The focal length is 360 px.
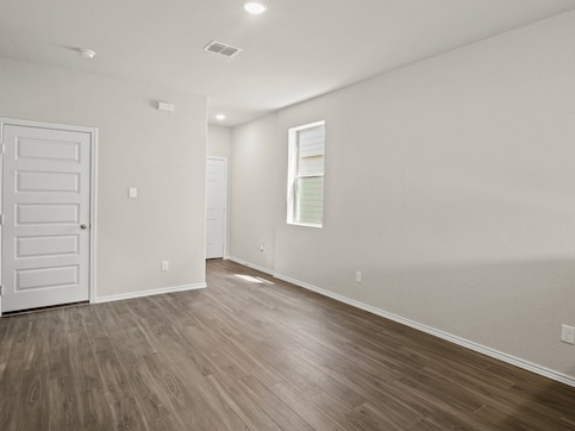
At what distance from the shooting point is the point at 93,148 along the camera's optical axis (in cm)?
437

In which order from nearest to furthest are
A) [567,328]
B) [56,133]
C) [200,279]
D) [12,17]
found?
[567,328], [12,17], [56,133], [200,279]

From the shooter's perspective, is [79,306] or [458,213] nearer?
[458,213]

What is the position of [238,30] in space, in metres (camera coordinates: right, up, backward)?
(-0.41, 1.59, -3.02)

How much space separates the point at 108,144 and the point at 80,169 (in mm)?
436

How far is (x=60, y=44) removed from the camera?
11.4 ft

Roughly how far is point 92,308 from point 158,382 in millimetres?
2110

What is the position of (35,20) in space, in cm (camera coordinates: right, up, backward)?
(-208, 162, -302)

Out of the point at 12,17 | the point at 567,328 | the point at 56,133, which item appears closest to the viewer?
the point at 567,328

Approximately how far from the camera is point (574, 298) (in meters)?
2.48

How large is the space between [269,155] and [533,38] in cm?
420

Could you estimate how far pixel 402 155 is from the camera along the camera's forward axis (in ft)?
12.3

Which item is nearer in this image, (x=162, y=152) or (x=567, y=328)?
(x=567, y=328)

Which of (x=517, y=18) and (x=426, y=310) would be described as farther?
(x=426, y=310)

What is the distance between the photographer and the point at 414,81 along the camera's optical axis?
11.7 ft

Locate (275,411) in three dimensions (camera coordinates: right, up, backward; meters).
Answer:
(-0.07, -1.20, -2.25)

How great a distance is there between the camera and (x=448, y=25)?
109 inches

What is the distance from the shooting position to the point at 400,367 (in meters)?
2.79

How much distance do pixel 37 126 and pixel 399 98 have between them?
3993 millimetres

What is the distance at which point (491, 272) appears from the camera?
2.98 meters

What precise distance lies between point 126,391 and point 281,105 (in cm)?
427

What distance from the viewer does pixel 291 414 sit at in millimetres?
2216

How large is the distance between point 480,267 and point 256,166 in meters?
4.40
